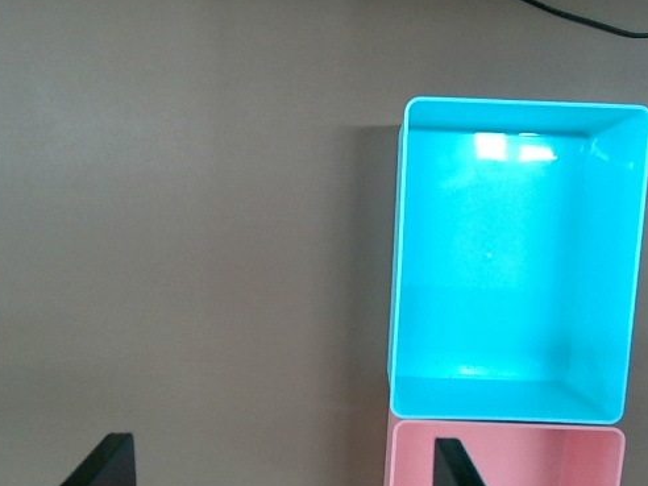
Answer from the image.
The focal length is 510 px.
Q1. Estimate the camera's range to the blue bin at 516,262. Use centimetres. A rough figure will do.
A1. 60 centimetres or so.

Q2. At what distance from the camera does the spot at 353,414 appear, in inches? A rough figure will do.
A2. Approximately 24 inches.

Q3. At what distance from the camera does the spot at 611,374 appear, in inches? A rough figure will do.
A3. That's 21 inches.

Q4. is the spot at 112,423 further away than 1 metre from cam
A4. No

